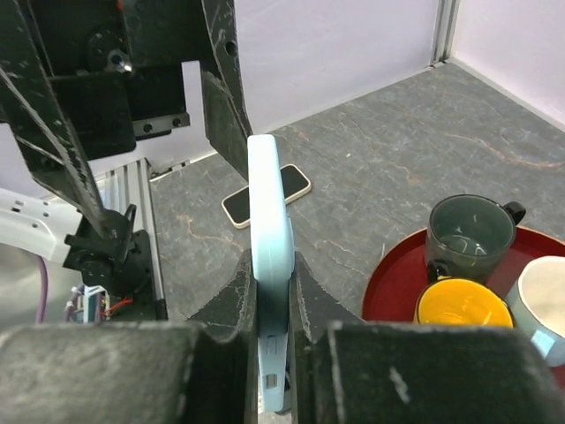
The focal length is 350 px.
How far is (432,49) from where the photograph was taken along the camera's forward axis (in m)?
0.804

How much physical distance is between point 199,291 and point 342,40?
57.5cm

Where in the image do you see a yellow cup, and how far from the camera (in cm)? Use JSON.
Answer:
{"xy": [459, 306], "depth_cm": 37.7}

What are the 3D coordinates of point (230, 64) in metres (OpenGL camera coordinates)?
(-0.029, 0.085, -0.197)

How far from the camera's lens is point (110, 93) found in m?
0.197

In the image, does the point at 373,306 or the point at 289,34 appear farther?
the point at 289,34

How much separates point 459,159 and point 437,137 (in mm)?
65

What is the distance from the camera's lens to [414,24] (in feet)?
2.445

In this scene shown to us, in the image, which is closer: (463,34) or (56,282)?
(56,282)

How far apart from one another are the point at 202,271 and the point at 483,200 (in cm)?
40.1

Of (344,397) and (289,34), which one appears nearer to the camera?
(344,397)

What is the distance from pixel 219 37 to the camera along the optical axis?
19.3 centimetres

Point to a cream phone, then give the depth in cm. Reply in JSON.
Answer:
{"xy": [237, 207], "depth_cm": 59.4}

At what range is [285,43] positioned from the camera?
0.683 metres

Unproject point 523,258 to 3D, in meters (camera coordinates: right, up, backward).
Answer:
(0.318, -0.060, -0.448)

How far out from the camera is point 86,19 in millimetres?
181

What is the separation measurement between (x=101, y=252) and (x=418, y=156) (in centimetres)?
51.5

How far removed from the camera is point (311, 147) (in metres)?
0.669

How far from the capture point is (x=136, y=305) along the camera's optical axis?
510mm

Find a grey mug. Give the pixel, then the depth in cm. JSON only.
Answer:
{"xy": [468, 237], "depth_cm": 44.7}
